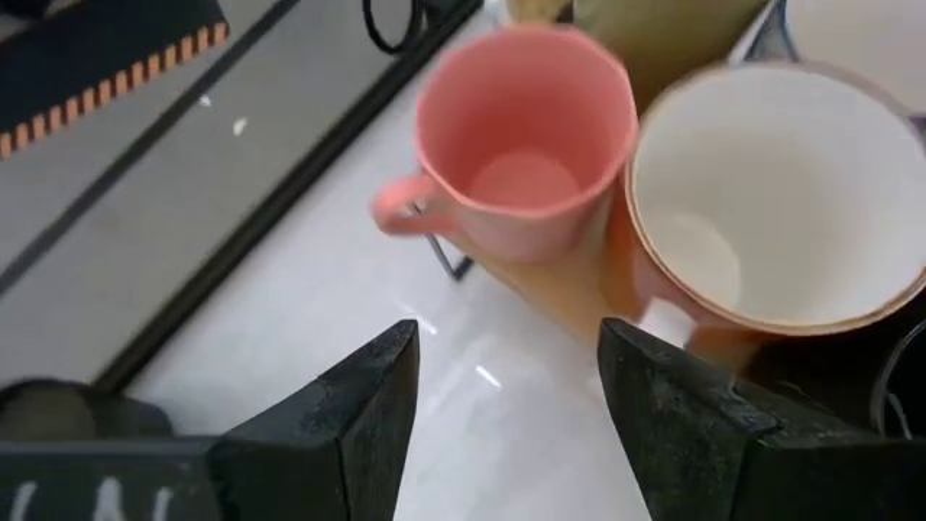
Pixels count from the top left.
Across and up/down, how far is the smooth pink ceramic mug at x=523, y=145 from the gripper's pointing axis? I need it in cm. The gripper should go 2.0 cm right and 3.0 cm up.
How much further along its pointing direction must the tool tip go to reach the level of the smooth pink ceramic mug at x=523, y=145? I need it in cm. 16.6 cm forward.
